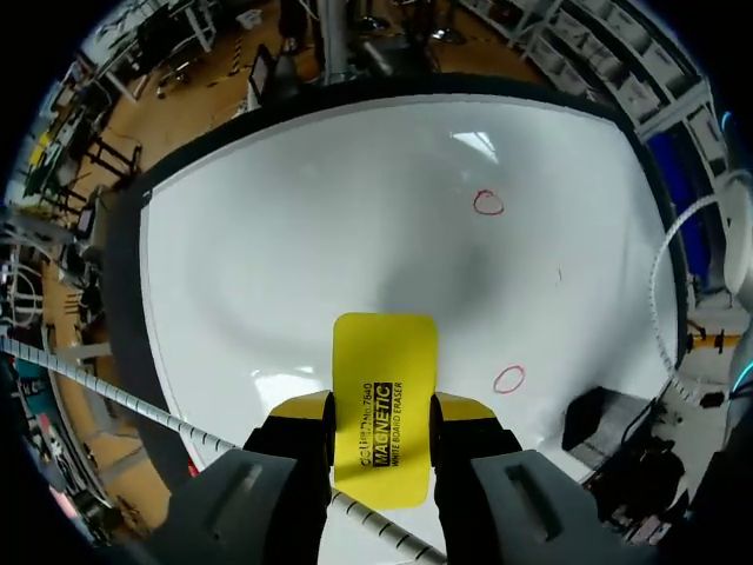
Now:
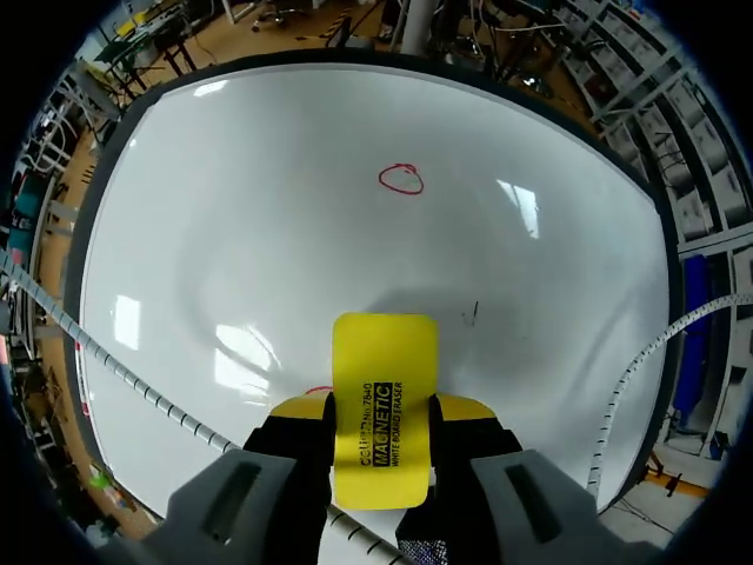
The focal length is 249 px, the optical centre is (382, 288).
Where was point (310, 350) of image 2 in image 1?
[490, 351]
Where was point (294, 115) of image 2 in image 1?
[368, 170]
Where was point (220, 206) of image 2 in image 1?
[356, 281]
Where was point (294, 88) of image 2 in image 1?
[342, 140]
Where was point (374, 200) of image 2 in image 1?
[481, 228]
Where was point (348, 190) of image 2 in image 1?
[461, 226]
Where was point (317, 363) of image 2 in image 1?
[496, 357]
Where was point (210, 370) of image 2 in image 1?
hidden
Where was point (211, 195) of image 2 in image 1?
[336, 275]
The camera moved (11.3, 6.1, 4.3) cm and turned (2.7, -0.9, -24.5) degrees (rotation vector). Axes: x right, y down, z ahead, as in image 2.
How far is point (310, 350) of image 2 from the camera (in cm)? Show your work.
In image 1: (490, 351)
Lens distortion: too large to triangulate
Depth ≈ 15.6 cm
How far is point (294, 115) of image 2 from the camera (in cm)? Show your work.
In image 1: (368, 170)
Lens distortion: too large to triangulate
Depth ≈ 17.3 cm
